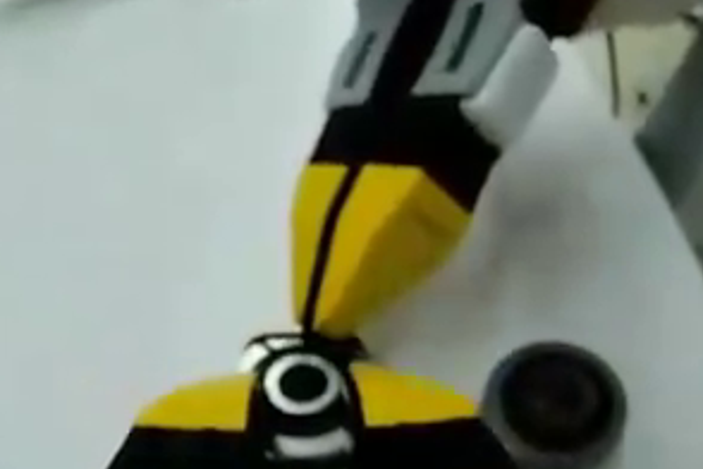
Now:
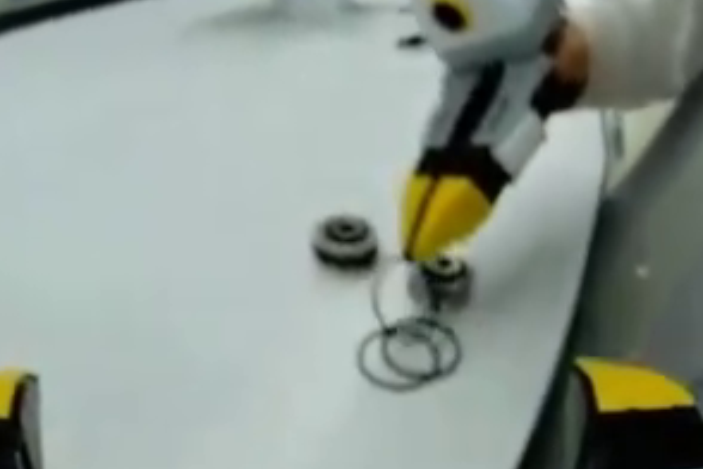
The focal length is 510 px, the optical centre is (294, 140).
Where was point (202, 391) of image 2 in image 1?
out of view
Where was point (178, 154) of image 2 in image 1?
out of view
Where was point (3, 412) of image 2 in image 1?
on the gripper
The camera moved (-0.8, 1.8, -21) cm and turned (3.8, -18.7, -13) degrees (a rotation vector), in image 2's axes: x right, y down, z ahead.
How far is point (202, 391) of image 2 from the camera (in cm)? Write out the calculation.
Match in image 1: out of view, so can't triangulate
Depth by eye ≈ 23.0 cm
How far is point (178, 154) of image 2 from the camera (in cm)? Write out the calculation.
Match in image 1: out of view, so can't triangulate
Depth by eye ≈ 47.1 cm
